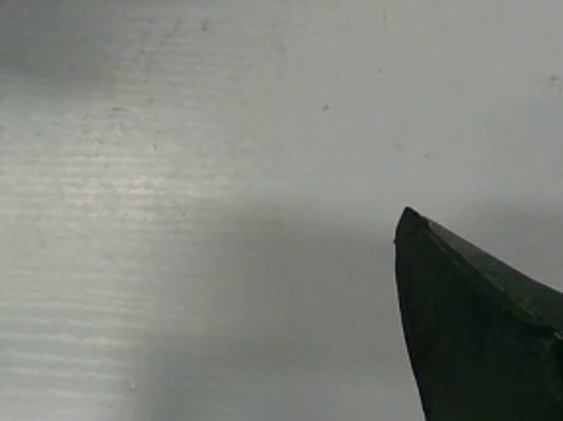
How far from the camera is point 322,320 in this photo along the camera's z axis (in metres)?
0.21

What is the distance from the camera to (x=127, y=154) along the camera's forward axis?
22.5 cm

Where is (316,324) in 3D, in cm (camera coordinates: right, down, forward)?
(0.9, 3.0, 21.2)

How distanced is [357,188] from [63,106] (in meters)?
0.09

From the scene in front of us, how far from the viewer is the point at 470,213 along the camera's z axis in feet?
0.70

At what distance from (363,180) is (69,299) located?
91mm

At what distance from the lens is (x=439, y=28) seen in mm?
224

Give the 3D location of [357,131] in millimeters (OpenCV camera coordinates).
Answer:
(21, -23, 220)

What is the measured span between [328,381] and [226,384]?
27 millimetres

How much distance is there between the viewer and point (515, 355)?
9.8 centimetres

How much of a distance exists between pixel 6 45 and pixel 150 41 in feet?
0.16

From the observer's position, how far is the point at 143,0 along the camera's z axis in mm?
234

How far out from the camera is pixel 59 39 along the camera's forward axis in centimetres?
23.4

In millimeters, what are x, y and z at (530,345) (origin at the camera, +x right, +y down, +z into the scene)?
(29, 15, 94)

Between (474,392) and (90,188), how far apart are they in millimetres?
143

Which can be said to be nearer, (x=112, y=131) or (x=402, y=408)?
(x=402, y=408)

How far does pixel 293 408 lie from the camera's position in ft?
0.69

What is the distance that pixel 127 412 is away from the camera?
21.2 centimetres

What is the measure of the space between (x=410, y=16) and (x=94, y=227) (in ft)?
0.36
